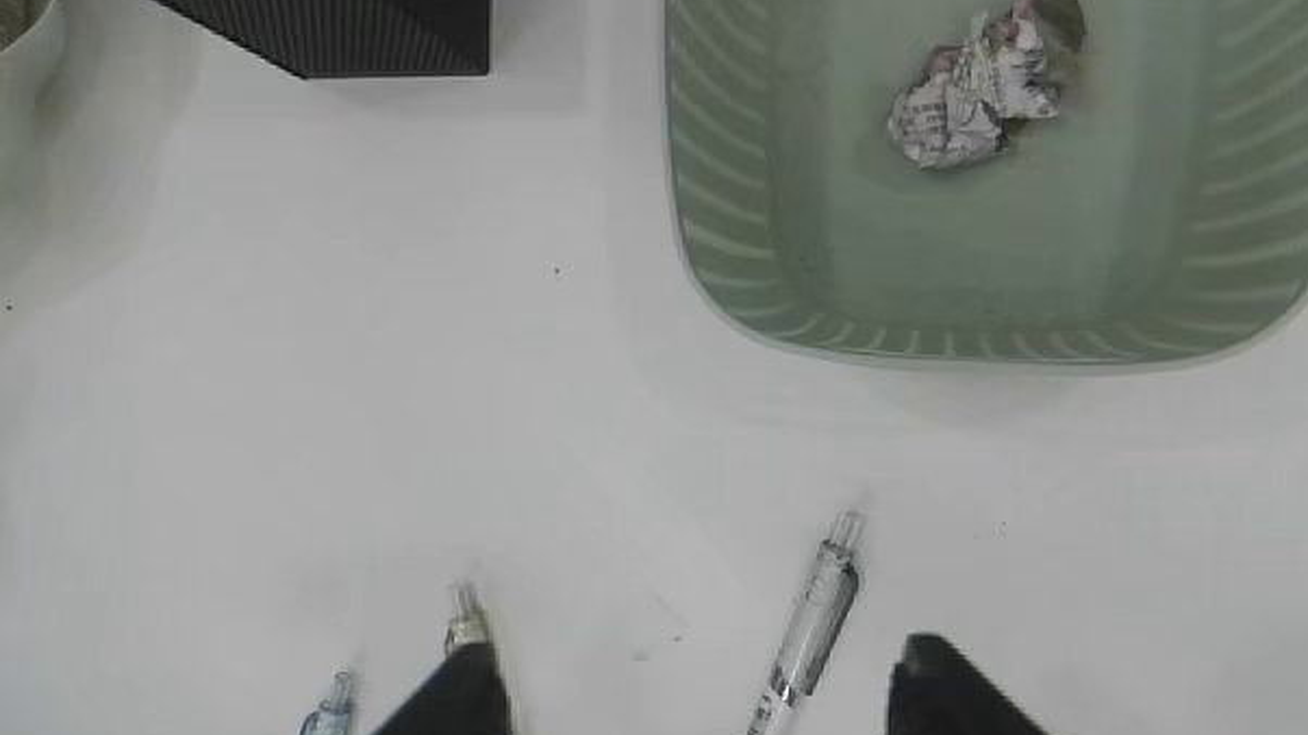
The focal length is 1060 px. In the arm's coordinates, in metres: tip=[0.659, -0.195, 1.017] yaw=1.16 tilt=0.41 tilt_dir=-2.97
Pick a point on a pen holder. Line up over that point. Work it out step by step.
Pen holder: pixel (327, 20)
Where the gripper would land: (837, 462)
Gap right in the picture ≈ -0.141 m
Gap up in the picture ≈ 0.129 m
Picture right, in the arm's axes = (cos(yaw), sin(yaw)) = (cos(1.16), sin(1.16)) = (0.399, 0.917)
Picture up, in the arm's axes = (-sin(yaw), cos(yaw)) = (-0.917, 0.399)
Move = gap right · picture right + gap up · picture up = -0.141 · (0.399, 0.917) + 0.129 · (-0.917, 0.399) = (-0.175, -0.078) m
Goal = tip + move = (0.659, -0.195) + (-0.175, -0.078) = (0.484, -0.273) m
Length of the move = √((-0.175)² + (-0.078)²) = 0.192 m
Lined up before moving (within 0.02 m)? 0.192 ≥ 0.02, so no
